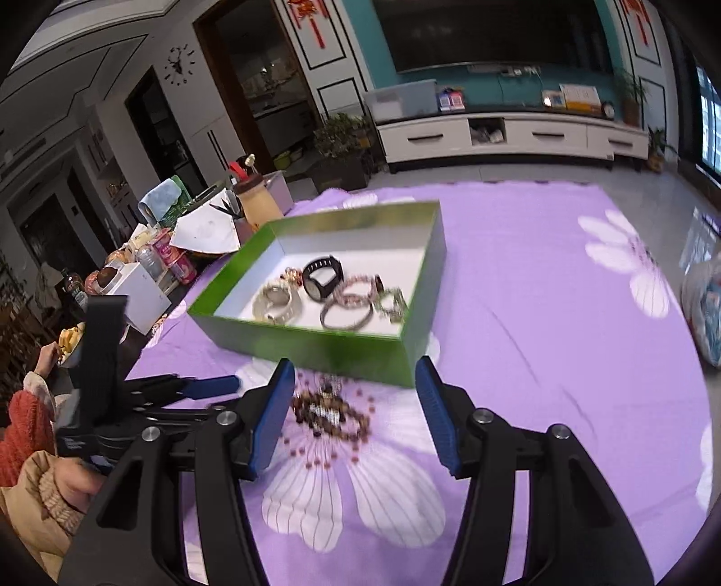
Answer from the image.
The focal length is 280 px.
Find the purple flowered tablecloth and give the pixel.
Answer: (540, 293)
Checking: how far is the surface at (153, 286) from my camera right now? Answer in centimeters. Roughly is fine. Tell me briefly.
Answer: I'd estimate 47 centimetres.
